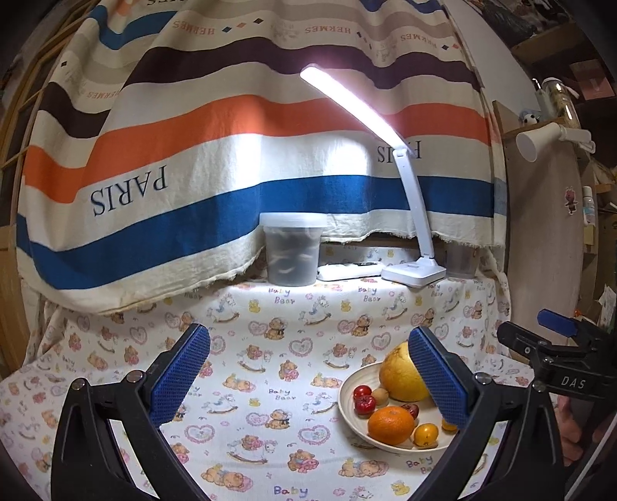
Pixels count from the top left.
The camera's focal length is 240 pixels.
distance from the cream plate near (367, 376) to the white desk lamp near (416, 273)? Reply in plain English.
Answer:
Straight line: 18.3 cm.
For my lab report, what is the width of the plastic tub near (292, 234)? Reply in plain English.
Answer:
That'd be about 7.9 cm.
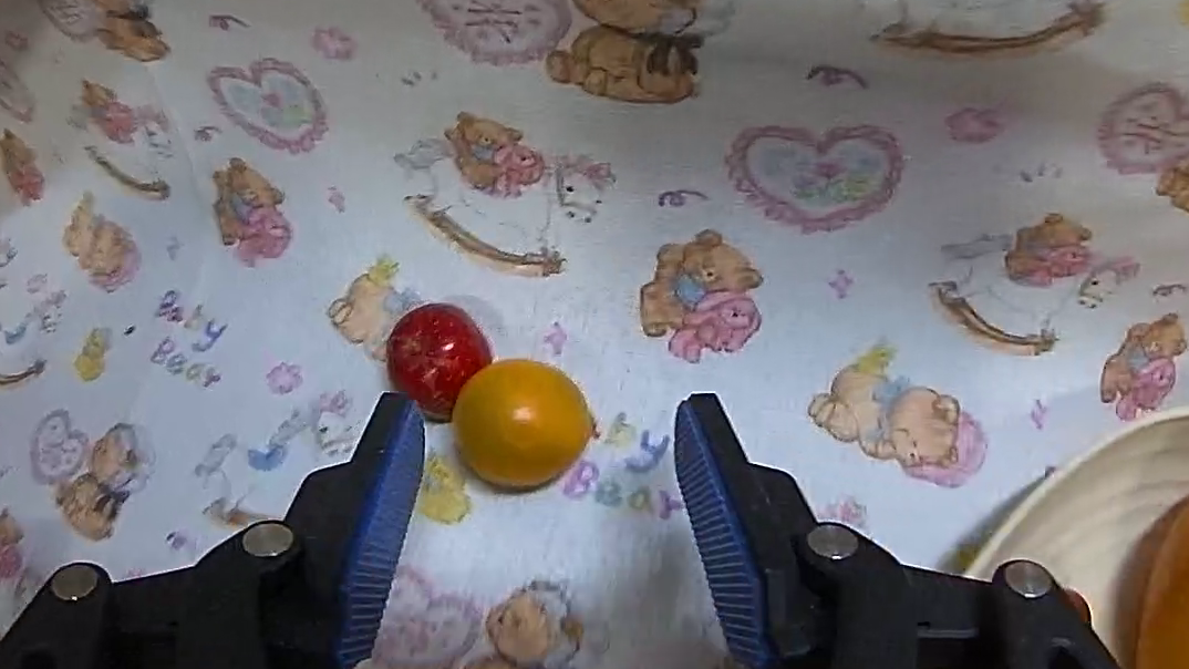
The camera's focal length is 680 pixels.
distance from the small red fruit near (441, 349) to the orange tomato near (521, 419)? Reply in plain English.
Answer:
Straight line: 2.7 cm.
For my lab report, what is the width of the orange tomato near (521, 419)? Reply in plain English.
Answer:
That'd be about 3.0 cm.
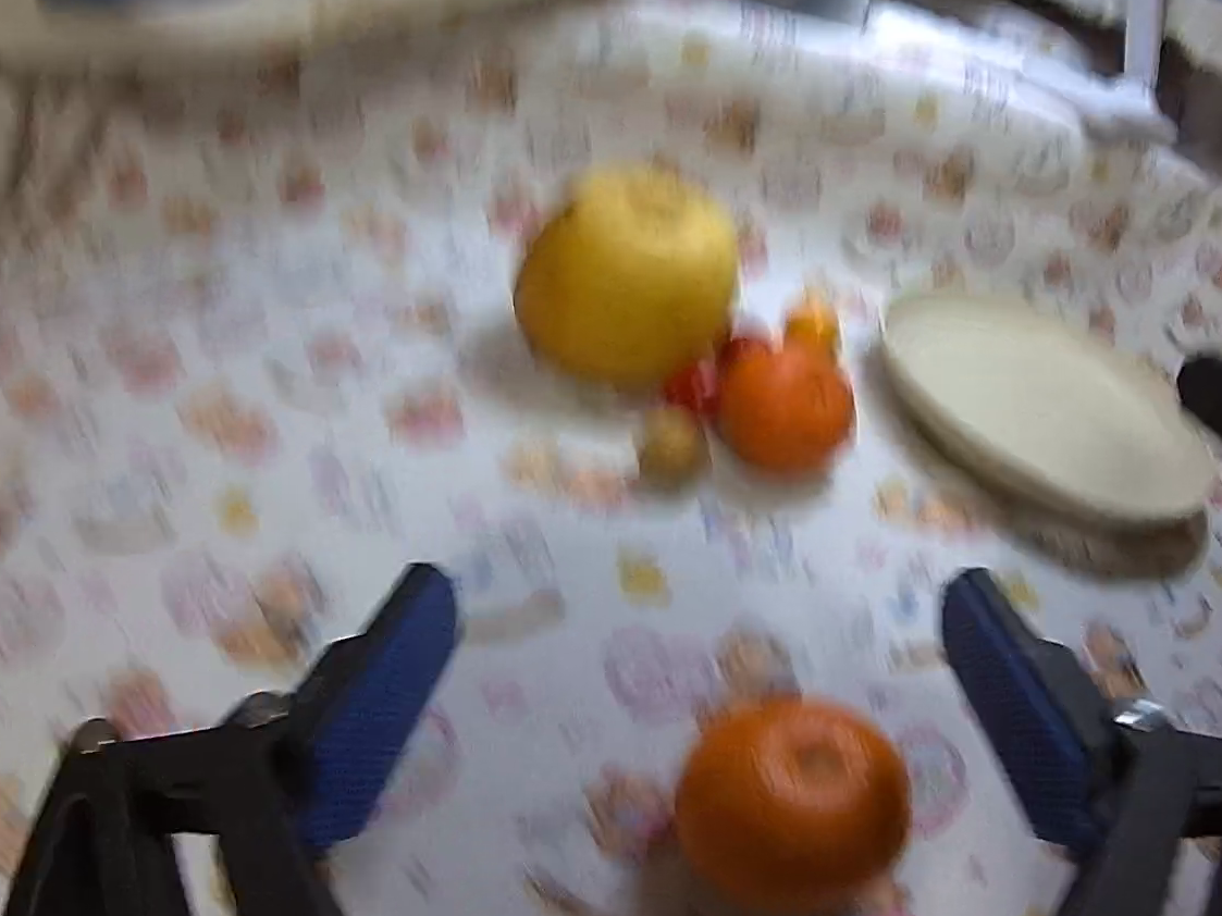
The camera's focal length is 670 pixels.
distance from the bear-print cloth near (235, 375) to the cream plate near (1014, 391)? Reply in plain English.
Answer:
Straight line: 36.7 cm.
For my lab report, what is the width of the large yellow apple? Reply in plain English.
Answer:
That'd be about 7.9 cm.
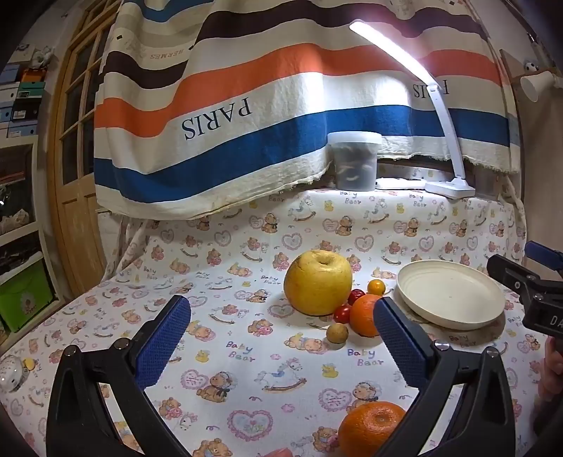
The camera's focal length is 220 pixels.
distance from the cream plate near (454, 295) to the large yellow apple near (317, 284)? Reply in plain English.
Answer:
Straight line: 23.3 cm.
